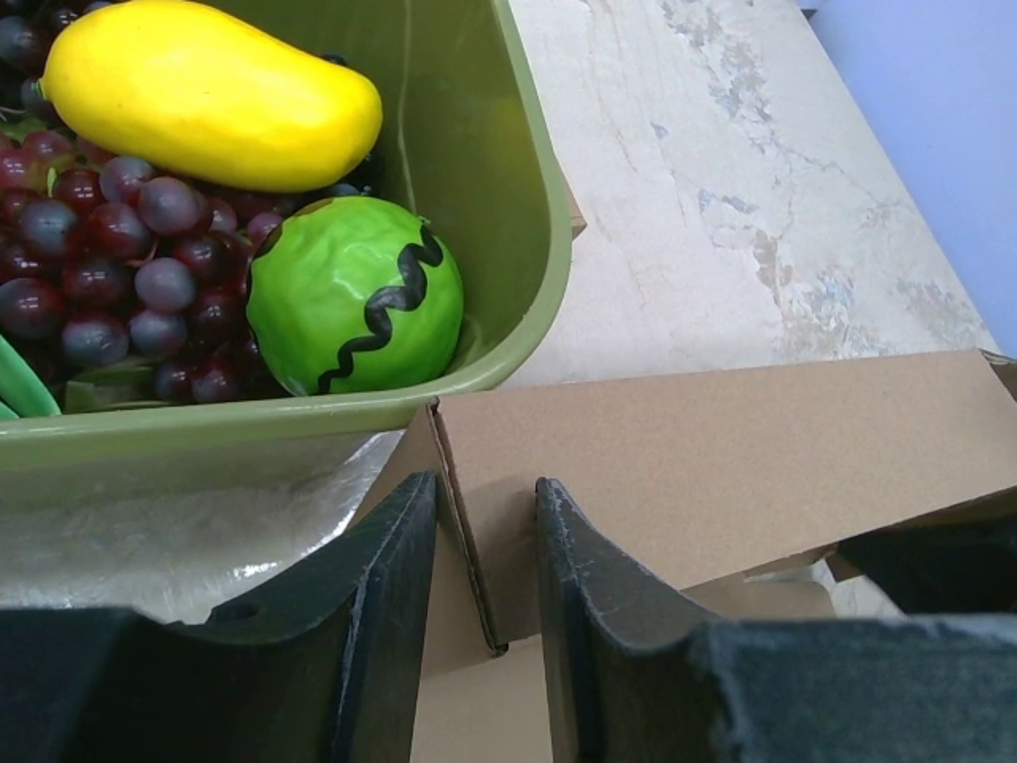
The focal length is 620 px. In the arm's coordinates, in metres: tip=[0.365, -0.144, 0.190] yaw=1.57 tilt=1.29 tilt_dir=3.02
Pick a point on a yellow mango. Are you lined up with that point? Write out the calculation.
Yellow mango: pixel (170, 83)
Where the gripper would land if lowered vertically: (484, 489)
Gap right in the image ≈ -0.102 m
Gap up in the image ≈ 0.151 m
Image right, in the arm's axes = (cos(yaw), sin(yaw)) = (cos(1.57), sin(1.57)) = (0.001, 1.000)
Image up, in the arm's axes = (-sin(yaw), cos(yaw)) = (-1.000, 0.001)
Move = gap right × image right + gap up × image up = -0.102 × (0.001, 1.000) + 0.151 × (-1.000, 0.001) = (-0.151, -0.102) m
New position = tip + move = (0.365, -0.144) + (-0.151, -0.102) = (0.214, -0.246) m
Distance to move = √((-0.151)² + (-0.102)²) = 0.182 m
Lined up (within 0.02 m)? 0.182 ≥ 0.02, so no
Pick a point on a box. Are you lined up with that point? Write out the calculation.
Box: pixel (728, 477)
Where the gripper would land if lowered vertically: (484, 489)
Gap right in the image ≈ 0.071 m
Gap up in the image ≈ 0.009 m
Image right, in the arm's axes = (cos(yaw), sin(yaw)) = (cos(1.57), sin(1.57)) = (0.001, 1.000)
Image up, in the arm's axes = (-sin(yaw), cos(yaw)) = (-1.000, 0.001)
Move = gap right × image right + gap up × image up = 0.071 × (0.001, 1.000) + 0.009 × (-1.000, 0.001) = (-0.009, 0.071) m
New position = tip + move = (0.365, -0.144) + (-0.009, 0.071) = (0.356, -0.073) m
Distance to move = √((-0.009)² + 0.071²) = 0.072 m
Lined up (within 0.02 m)? 0.072 ≥ 0.02, so no
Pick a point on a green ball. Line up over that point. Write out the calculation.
Green ball: pixel (355, 305)
Where the gripper would land if lowered vertically: (484, 489)
Gap right in the image ≈ -0.029 m
Gap up in the image ≈ 0.070 m
Image right, in the arm's axes = (cos(yaw), sin(yaw)) = (cos(1.57), sin(1.57)) = (0.001, 1.000)
Image up, in the arm's axes = (-sin(yaw), cos(yaw)) = (-1.000, 0.001)
Move = gap right × image right + gap up × image up = -0.029 × (0.001, 1.000) + 0.070 × (-1.000, 0.001) = (-0.070, -0.029) m
New position = tip + move = (0.365, -0.144) + (-0.070, -0.029) = (0.295, -0.173) m
Distance to move = √((-0.070)² + (-0.029)²) = 0.076 m
Lined up already (within 0.02 m)? 0.076 ≥ 0.02, so no
